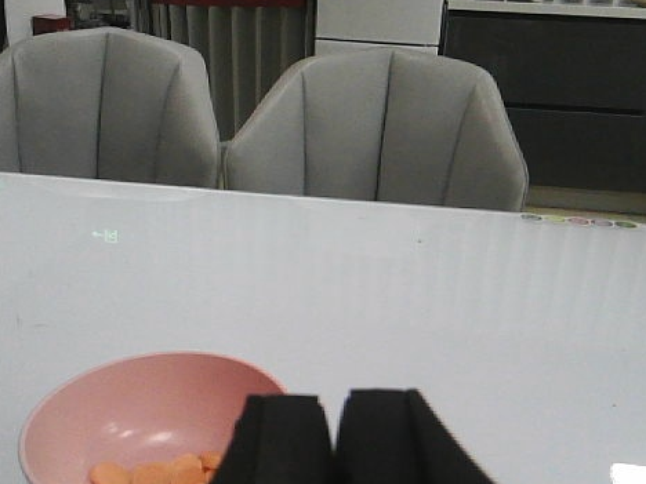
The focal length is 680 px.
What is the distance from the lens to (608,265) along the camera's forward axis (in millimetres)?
710

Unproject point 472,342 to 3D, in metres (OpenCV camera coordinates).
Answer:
(0.120, 0.081, 0.545)

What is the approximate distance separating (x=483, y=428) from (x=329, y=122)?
773 millimetres

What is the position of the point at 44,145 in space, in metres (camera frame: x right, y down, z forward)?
(-0.481, -0.167, 1.183)

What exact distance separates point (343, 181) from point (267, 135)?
150mm

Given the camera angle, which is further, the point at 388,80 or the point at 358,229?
the point at 388,80

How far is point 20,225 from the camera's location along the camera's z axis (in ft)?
2.45

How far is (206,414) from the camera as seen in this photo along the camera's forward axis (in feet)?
1.33

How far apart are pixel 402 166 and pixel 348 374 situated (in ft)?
2.24

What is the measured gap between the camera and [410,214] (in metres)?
0.84

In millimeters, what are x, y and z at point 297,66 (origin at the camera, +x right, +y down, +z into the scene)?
(-43, -295, 1153)

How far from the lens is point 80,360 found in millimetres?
496

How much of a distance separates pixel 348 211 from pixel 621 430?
45.6 centimetres

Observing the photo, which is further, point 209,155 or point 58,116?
point 58,116

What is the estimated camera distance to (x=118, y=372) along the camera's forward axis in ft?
1.28

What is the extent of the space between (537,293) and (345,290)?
18.1 centimetres

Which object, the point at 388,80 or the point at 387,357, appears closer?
the point at 387,357

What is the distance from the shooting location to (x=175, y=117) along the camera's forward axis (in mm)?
1119

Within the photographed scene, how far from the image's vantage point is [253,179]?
3.566ft

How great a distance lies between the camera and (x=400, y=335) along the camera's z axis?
550 millimetres

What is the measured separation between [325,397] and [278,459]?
0.38m

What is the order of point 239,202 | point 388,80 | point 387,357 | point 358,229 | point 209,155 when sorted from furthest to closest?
point 388,80 → point 209,155 → point 239,202 → point 358,229 → point 387,357

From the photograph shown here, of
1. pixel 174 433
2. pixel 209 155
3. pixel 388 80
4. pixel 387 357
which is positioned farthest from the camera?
pixel 388 80
